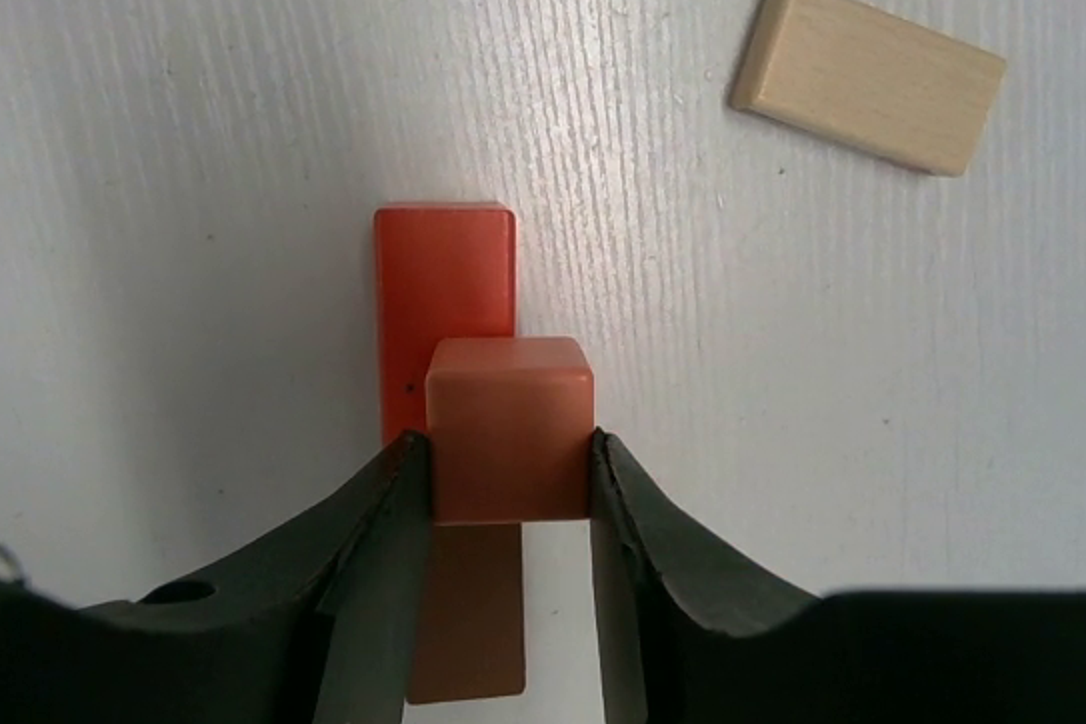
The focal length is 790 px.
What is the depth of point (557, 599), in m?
0.223
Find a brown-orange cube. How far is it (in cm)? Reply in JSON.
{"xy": [511, 399], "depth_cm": 14.2}
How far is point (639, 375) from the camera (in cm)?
20.9
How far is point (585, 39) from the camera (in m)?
0.187
